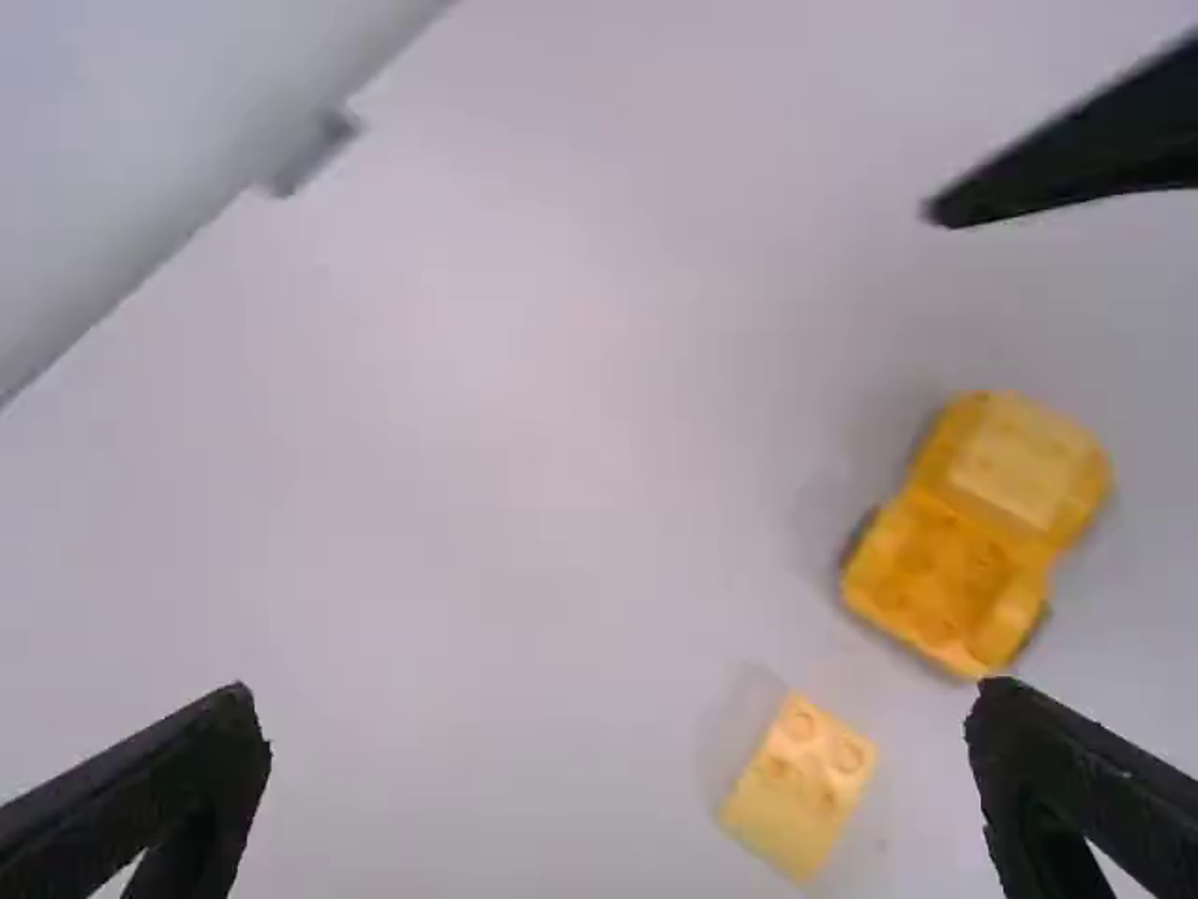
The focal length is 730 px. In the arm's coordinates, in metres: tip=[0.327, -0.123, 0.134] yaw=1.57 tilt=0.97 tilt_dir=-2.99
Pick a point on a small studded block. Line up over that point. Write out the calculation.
Small studded block: pixel (803, 787)
Spot straight below the gripper: (728, 795)
Error right in the image ≈ 0.023 m
Error up in the image ≈ 0.001 m
Image right, in the arm's axes = (cos(yaw), sin(yaw)) = (cos(1.57), sin(1.57)) = (0.001, 1.000)
Image up, in the arm's axes = (-sin(yaw), cos(yaw)) = (-1.000, 0.001)
Move = error right * image right + error up * image up = 0.023 * (0.001, 1.000) + 0.001 * (-1.000, 0.001) = (-0.001, 0.023) m
Goal = tip + move = (0.327, -0.123) + (-0.001, 0.023) = (0.326, -0.100) m
Distance to move = sqrt((-0.001)^2 + 0.023^2) = 0.023 m
Already lined up (within 0.02 m)? 0.023 >= 0.02, so no
